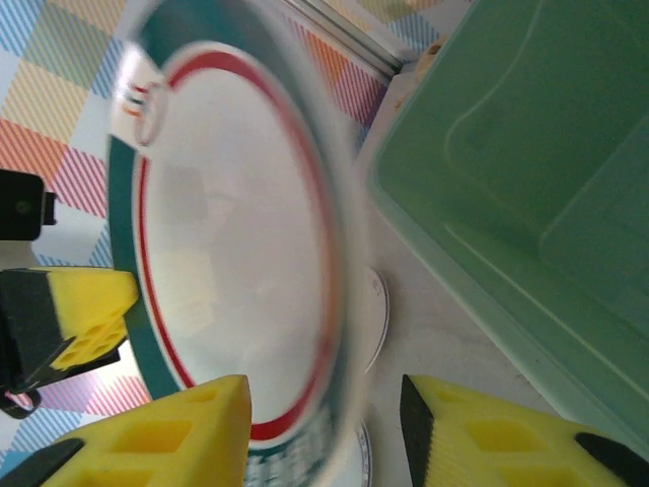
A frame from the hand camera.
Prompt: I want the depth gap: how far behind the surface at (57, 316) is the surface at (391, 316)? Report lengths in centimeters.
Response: 31.8

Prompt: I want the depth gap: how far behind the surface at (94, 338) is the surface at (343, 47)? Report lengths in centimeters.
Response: 51.6

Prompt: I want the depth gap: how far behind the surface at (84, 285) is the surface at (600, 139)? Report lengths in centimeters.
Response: 12.2

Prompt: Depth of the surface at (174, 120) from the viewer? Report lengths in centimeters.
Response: 16.5

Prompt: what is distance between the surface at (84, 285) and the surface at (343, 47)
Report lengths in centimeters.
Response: 66.7

